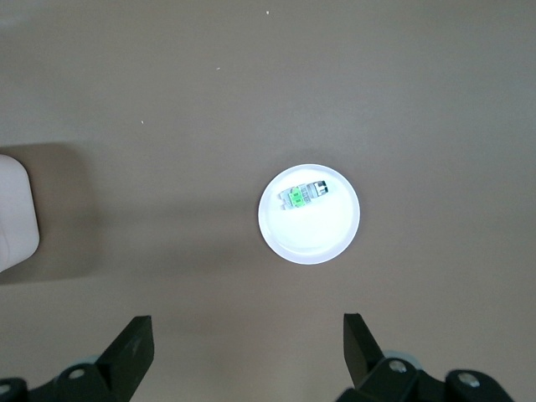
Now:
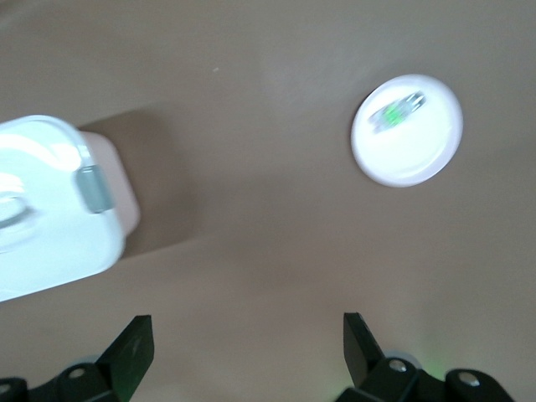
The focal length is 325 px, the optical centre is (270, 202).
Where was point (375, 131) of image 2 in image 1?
[282, 207]
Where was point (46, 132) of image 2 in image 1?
out of view
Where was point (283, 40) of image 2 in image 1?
[209, 109]
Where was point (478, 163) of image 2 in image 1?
[374, 256]
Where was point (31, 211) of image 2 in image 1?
out of view
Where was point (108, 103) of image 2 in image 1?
[31, 130]
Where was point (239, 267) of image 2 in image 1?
[130, 313]
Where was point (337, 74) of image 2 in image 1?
[254, 149]
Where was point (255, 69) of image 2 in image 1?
[179, 129]
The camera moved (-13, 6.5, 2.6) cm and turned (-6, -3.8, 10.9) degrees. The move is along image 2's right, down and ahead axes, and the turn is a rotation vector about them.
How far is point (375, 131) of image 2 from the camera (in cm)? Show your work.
Match in image 1: (282, 207)
Lens distortion: small
With the camera's turn undone = (282, 207) rotated by (6, 3.8, -10.9) degrees = (301, 169)
Parallax in x = 301 - 375 = -74 px
Pixels from centre = 301 - 270 = 31 px
Depth = (focal length × move right - pixels from centre × move ahead) / parallax = (325 × (-13) - 31 × 2.6) / (-74) = (-4225 - 80.6) / (-74) = -4305.6 / (-74) = 58.2 cm
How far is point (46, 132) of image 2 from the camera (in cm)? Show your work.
Match in image 1: out of view, so can't triangulate
Estimated depth ≈ 43.4 cm
